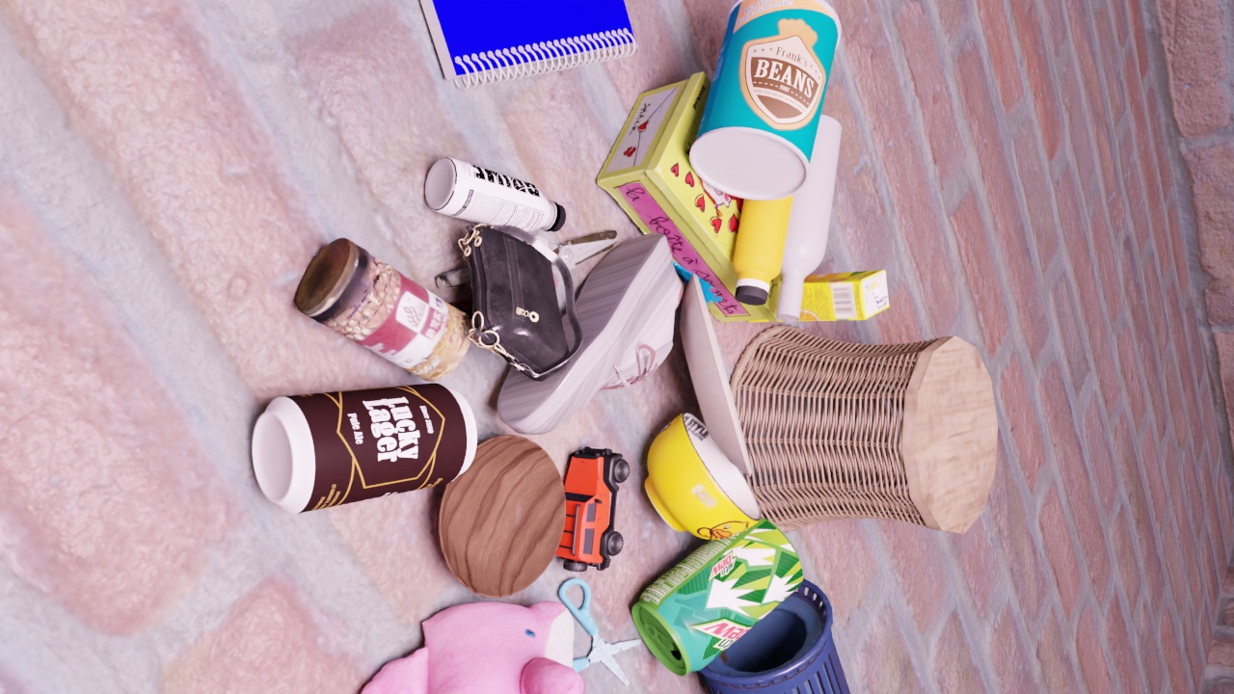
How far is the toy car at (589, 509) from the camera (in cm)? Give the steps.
Edge pixels: (596, 448), (584, 571)
True size ≈ 10.1 cm
Size in the image = √((596 - 584)² + (571 - 448)²) = 124 px
Focal length ≈ 880 px
Depth = focal length × true size / size in the image = 880 × 10.1 / 124 = 71.7 cm
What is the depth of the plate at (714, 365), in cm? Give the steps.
Edge pixels: (689, 281), (744, 474)
True size ≈ 18.2 cm
Size in the image = √((744 - 689)² + (474 - 281)²) = 201 px
Depth = focal length × true size / size in the image = 880 × 18.2 / 201 = 79.7 cm
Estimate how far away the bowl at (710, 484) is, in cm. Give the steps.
Edge pixels: (657, 434), (734, 535)
True size ≈ 11.4 cm
Size in the image = √((734 - 657)² + (535 - 434)²) = 127 px
Depth = focal length × true size / size in the image = 880 × 11.4 / 127 = 79.0 cm
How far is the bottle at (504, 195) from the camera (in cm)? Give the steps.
Edge pixels: (424, 180), (564, 222)
True size ≈ 11.1 cm
Size in the image = √((564 - 424)² + (222 - 180)²) = 146 px
Depth = focal length × true size / size in the image = 880 × 11.1 / 146 = 66.9 cm
